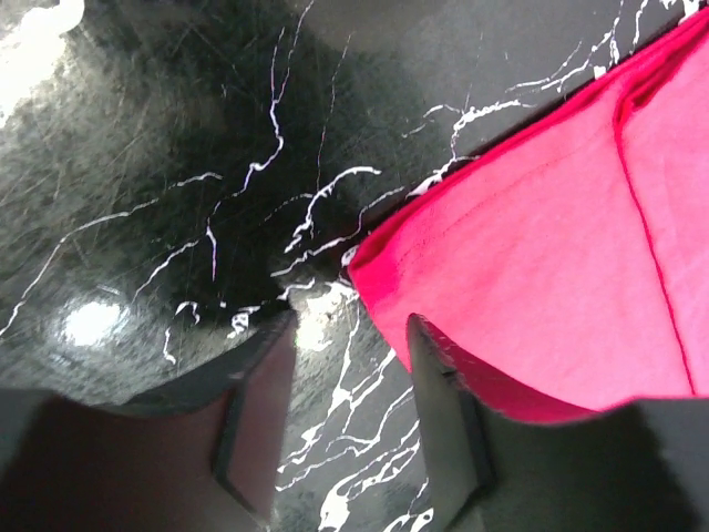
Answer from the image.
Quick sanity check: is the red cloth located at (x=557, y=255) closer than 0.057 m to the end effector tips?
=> Nope.
